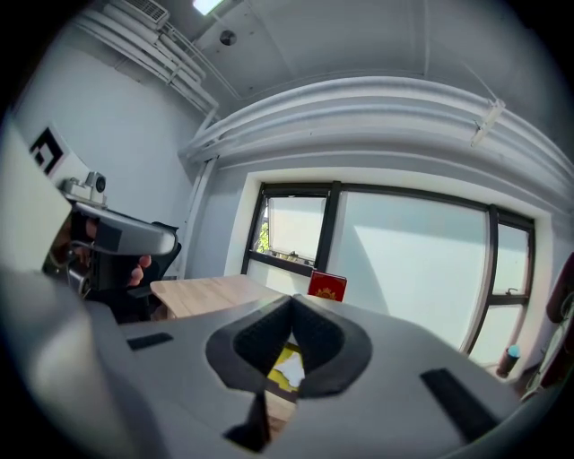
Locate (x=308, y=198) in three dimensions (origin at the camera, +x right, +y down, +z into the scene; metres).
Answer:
(0.216, -0.341, 1.523)

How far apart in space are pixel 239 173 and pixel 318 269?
145.1 cm

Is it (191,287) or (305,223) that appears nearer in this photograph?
(191,287)

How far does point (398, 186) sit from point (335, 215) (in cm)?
63.8

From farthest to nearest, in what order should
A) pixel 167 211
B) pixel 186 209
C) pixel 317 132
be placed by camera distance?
pixel 186 209 → pixel 167 211 → pixel 317 132

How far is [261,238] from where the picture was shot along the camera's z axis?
173.7 cm

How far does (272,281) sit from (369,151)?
1.57m

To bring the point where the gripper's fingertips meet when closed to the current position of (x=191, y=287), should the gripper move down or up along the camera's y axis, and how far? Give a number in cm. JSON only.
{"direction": "down", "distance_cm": 30.6}

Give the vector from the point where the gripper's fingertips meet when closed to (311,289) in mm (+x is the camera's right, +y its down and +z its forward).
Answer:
(113, 249, 523)

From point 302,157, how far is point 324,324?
1317mm

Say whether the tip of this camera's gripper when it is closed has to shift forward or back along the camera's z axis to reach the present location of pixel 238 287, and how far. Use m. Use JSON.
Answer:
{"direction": "forward", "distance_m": 0.782}

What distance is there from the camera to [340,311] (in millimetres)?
72

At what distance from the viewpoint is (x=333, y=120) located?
0.76m

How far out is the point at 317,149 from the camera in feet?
3.61

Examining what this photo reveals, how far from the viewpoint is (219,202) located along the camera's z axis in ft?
5.37

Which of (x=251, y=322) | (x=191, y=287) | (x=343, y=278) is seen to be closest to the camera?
(x=251, y=322)

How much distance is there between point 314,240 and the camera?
146.9cm

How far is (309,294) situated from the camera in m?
0.63

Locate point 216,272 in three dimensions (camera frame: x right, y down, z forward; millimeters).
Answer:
(-839, 502, 1388)

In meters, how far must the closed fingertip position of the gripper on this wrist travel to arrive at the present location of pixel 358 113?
1.05

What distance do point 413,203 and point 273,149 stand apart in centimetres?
148.7

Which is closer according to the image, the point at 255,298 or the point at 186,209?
the point at 255,298

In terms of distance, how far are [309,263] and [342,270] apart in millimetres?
329

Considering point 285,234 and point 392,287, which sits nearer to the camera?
point 392,287

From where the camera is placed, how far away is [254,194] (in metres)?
1.60

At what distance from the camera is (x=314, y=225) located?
4.881 ft

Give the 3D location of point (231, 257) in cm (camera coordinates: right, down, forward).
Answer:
(-64.5, 32.8, 140.6)
